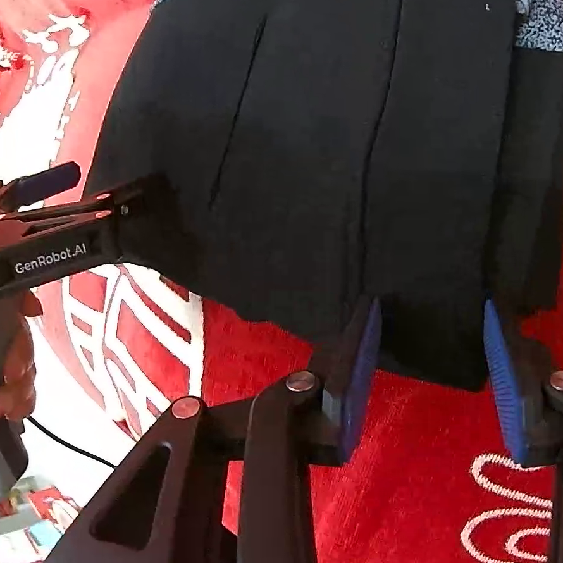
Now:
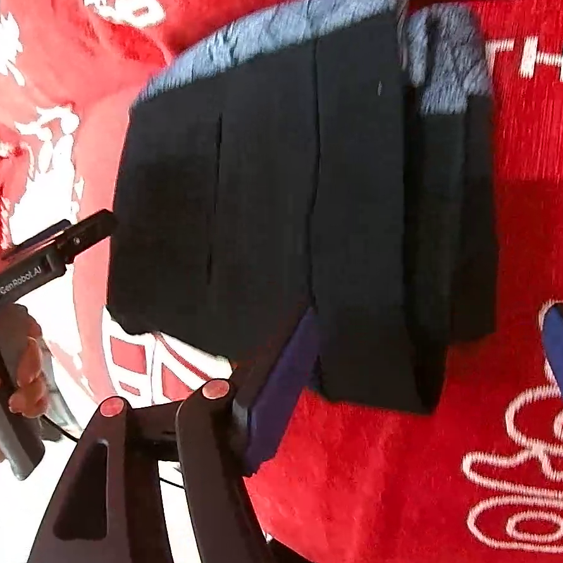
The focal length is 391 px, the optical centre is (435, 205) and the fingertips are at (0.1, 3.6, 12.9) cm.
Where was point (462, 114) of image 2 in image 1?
[562, 55]
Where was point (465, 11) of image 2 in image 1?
out of view
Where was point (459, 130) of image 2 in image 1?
[558, 71]
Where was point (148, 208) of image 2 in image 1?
[148, 119]
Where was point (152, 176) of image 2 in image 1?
[160, 81]
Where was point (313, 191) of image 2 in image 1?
[379, 112]
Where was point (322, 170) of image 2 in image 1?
[393, 89]
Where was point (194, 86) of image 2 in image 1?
out of view
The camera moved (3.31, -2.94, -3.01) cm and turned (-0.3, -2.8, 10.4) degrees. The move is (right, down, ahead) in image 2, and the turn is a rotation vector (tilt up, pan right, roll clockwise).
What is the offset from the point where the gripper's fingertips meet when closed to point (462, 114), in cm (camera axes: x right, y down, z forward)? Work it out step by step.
Same point in image 1: (562, 55)
Lens distortion: too large to triangulate
Estimated depth ≈ 16.8 cm
Right of the camera = (x - centre x) × depth / focal length = (462 - 435) × 16.8 / 391 = 1.2 cm
Down from the camera = (y - centre y) × depth / focal length = (114 - 205) × 16.8 / 391 = -3.9 cm
From the fingertips = (right, down, depth) - fingertips = (1.2, -3.9, 16.8) - (0.1, 3.6, 12.9) = (1.1, -7.5, 3.9) cm
Between the fingers? no
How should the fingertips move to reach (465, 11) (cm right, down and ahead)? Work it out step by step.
Same point in image 1: out of view, so can't triangulate
Estimated depth ≈ 19.2 cm
Right of the camera ≈ 1.6 cm
Down from the camera ≈ -10.4 cm
From the fingertips = (right, down, depth) - fingertips = (1.6, -10.4, 19.2) - (0.1, 3.6, 12.9) = (1.5, -14.0, 6.3) cm
Between the fingers? no
